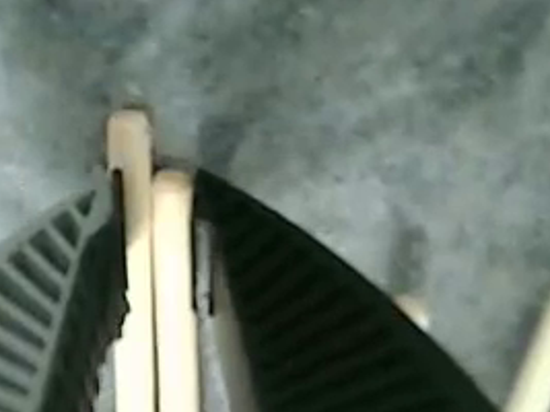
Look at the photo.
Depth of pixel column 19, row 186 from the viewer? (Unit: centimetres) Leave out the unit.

12.7

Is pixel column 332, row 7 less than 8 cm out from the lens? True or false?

False.

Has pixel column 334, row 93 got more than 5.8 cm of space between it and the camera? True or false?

True.

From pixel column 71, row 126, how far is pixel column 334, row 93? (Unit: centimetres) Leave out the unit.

3.5

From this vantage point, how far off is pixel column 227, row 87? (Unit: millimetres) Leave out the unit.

121

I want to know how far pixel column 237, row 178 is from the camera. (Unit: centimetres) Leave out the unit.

12.8

